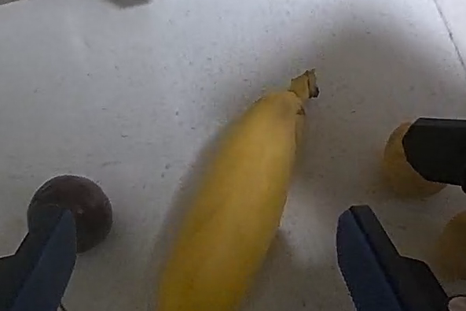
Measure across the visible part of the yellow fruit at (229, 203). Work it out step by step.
Actual size ~ 2.6 cm
Opposite edges: (198, 189), (277, 226)
Size in pixels = sqrt((277 - 198)**2 + (226 - 189)**2) = 87 px
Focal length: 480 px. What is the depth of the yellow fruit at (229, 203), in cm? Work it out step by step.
Depth = focal length * actual size / size in pixels = 480 * 2.6 / 87 = 14.3 cm
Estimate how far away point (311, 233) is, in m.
0.156
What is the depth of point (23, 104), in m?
0.213
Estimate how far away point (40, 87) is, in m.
0.219
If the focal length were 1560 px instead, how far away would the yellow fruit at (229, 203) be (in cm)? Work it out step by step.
Depth = focal length * actual size / size in pixels = 1560 * 2.6 / 87 = 46.6 cm
